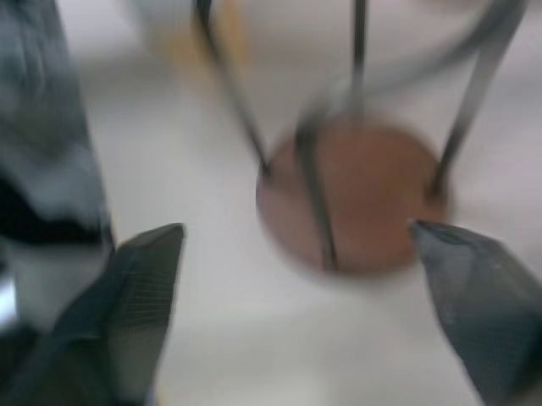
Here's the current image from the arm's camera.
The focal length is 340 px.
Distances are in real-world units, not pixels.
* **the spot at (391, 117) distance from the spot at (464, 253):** 15.6cm.
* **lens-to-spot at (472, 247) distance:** 7.2cm.
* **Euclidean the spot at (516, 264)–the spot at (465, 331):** 2.0cm.
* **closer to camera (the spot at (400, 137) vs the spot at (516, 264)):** The spot at (516, 264).
